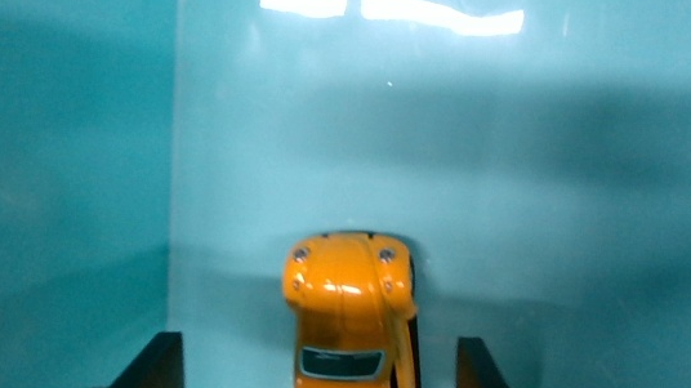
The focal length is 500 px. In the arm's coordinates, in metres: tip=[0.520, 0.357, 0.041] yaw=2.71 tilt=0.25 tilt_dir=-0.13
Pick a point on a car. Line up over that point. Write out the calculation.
Car: pixel (353, 361)
Spot straight below the gripper: (328, 354)
Error right in the image ≈ 0.009 m
Error up in the image ≈ -0.003 m
Image right, in the arm's axes = (cos(yaw), sin(yaw)) = (cos(2.71), sin(2.71)) = (-0.908, 0.418)
Image up, in the arm's axes = (-sin(yaw), cos(yaw)) = (-0.418, -0.908)
Move = error right × image right + error up × image up = 0.009 × (-0.908, 0.418) + (-0.003) × (-0.418, -0.908) = (-0.007, 0.006) m
Target = tip + move = (0.520, 0.357) + (-0.007, 0.006) = (0.513, 0.363) m
Length of the move = √((-0.007)² + 0.006²) = 0.009 m
Lined up before moving (within 0.02 m)? 0.009 < 0.02, so yes
